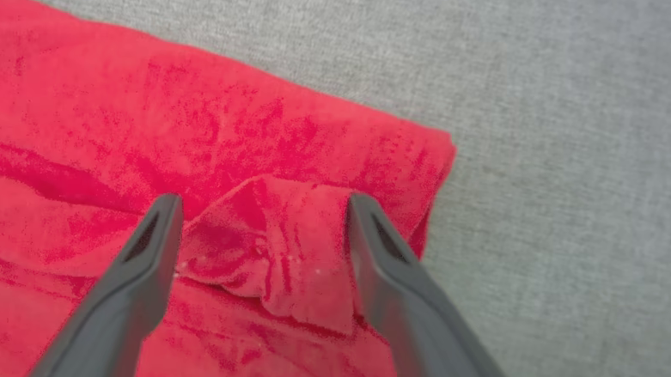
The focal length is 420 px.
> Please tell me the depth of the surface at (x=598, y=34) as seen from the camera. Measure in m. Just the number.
0.166
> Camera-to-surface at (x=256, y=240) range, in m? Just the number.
0.134
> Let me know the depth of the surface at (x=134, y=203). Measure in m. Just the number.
0.138
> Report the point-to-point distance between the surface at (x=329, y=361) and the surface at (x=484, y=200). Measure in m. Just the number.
0.076
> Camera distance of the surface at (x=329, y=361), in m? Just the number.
0.141
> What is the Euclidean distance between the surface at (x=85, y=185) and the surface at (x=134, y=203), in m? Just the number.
0.020
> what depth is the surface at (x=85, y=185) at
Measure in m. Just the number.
0.138
